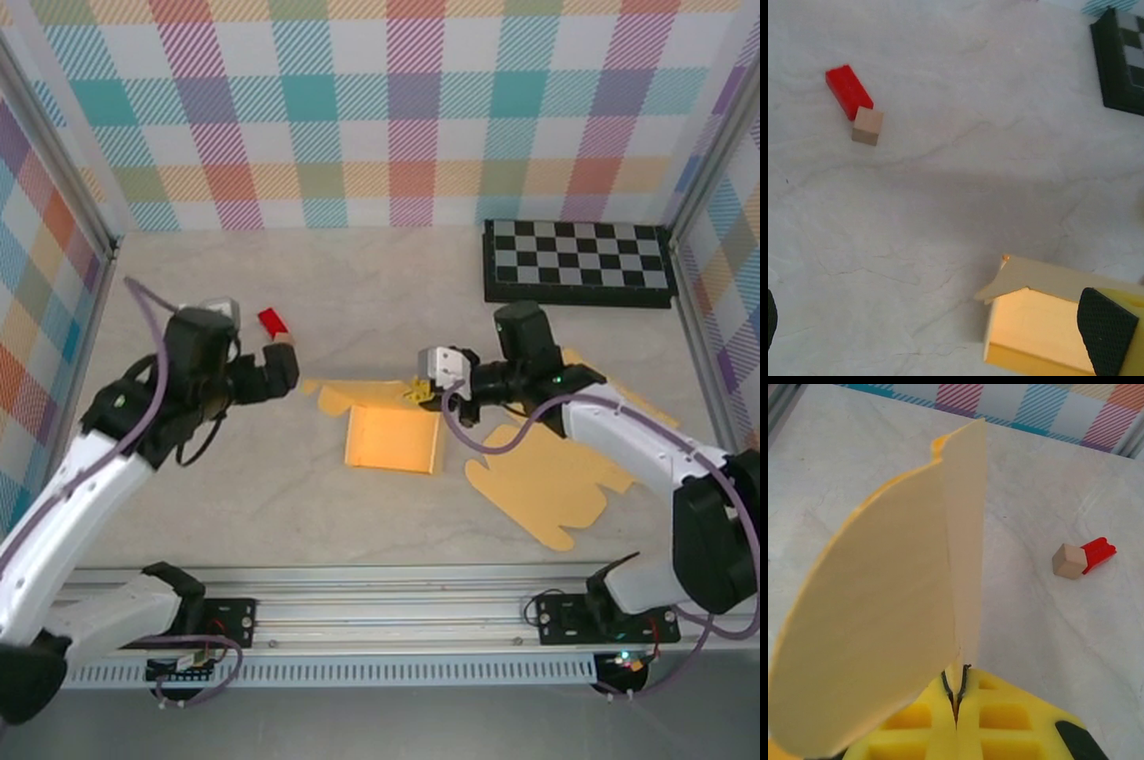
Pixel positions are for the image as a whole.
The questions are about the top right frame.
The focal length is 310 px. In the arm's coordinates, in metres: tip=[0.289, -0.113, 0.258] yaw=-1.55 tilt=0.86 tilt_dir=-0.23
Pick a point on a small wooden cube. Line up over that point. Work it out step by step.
Small wooden cube: pixel (868, 125)
Going straight down, the gripper lands at: (858, 309)
Error right in the image ≈ -0.005 m, ignoring height (the point only appears right of the landing spot because of the viewpoint)
Error up in the image ≈ 0.193 m
Image right, in the arm's axes = (cos(yaw), sin(yaw)) = (cos(-1.55), sin(-1.55)) = (0.021, -1.000)
Image up, in the arm's axes = (-sin(yaw), cos(yaw)) = (1.000, 0.021)
Move = error right × image right + error up × image up = -0.005 × (0.021, -1.000) + 0.193 × (1.000, 0.021) = (0.193, 0.009) m
New position = tip + move = (0.289, -0.113) + (0.193, 0.009) = (0.482, -0.104) m
Length of the move = √(0.193² + 0.009²) = 0.193 m
Lined up to begin with (within 0.02 m)? 0.193 ≥ 0.02, so no
